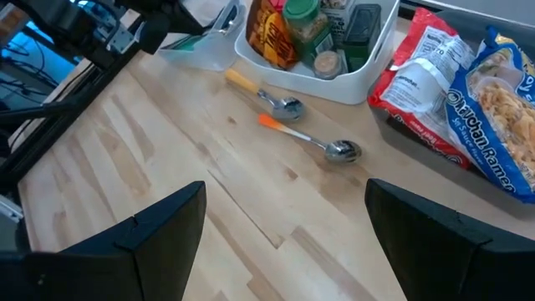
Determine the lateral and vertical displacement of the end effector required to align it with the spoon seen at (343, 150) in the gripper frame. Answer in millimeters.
81 mm right and 62 mm down

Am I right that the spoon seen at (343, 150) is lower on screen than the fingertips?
no

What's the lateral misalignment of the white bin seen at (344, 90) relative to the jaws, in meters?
0.086 m right

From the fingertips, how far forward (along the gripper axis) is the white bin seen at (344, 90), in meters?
around 0.246 m

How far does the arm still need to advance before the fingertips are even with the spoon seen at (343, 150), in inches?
around 8.3 in

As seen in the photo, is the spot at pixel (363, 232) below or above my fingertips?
below

